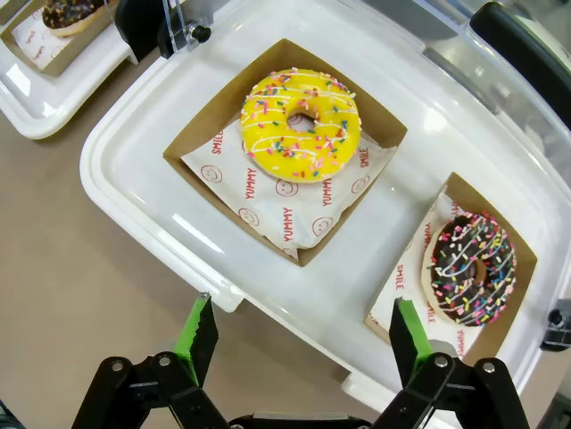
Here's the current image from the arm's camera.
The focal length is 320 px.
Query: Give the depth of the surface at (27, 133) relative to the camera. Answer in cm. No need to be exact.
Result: 22 centimetres
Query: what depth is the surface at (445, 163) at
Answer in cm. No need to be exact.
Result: 28 centimetres
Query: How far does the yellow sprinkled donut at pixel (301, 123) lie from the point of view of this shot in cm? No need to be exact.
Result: 25 centimetres
